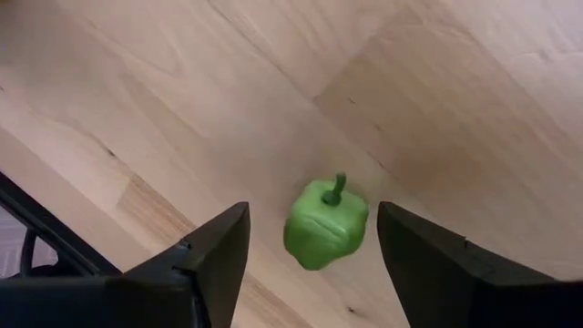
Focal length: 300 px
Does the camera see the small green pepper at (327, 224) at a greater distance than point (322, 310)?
no

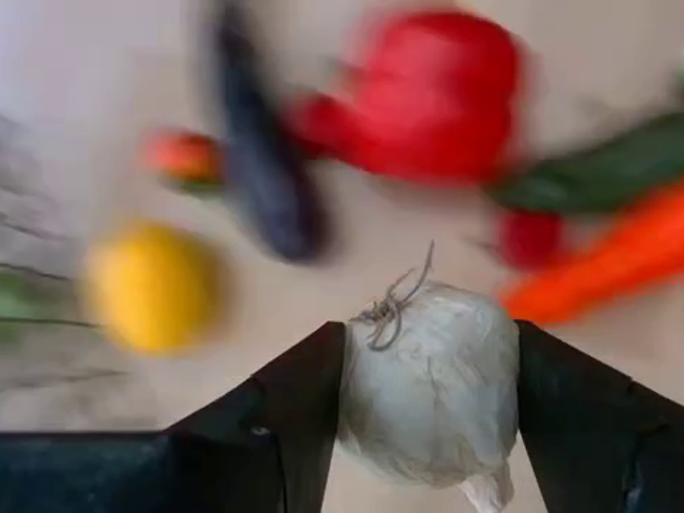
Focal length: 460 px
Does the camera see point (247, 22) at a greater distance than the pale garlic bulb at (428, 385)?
yes

